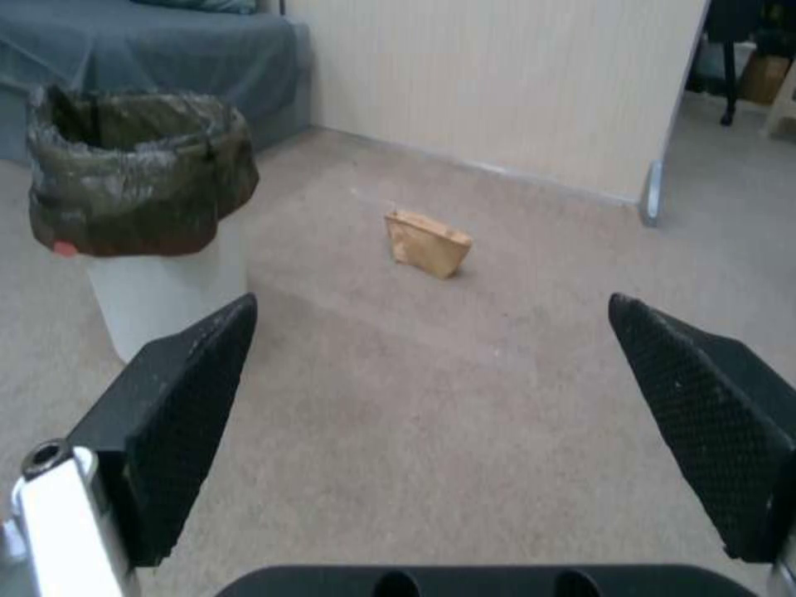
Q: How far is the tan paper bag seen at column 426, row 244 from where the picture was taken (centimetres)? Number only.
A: 87.0
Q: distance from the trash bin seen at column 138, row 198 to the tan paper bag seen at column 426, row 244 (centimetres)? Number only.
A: 54.1
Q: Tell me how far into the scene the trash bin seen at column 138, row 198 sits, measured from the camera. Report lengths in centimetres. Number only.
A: 46.6
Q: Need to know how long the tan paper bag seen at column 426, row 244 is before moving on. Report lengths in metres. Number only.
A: 0.185
